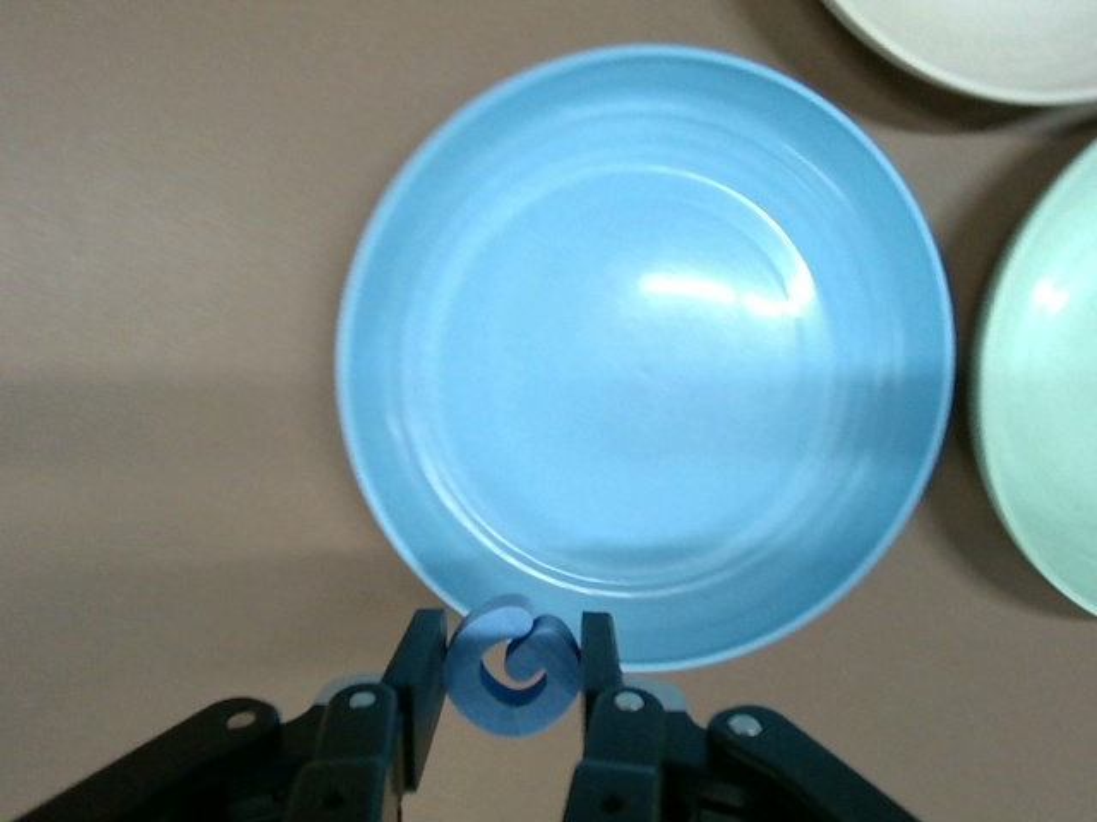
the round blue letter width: 3 cm
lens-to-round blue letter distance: 15 cm
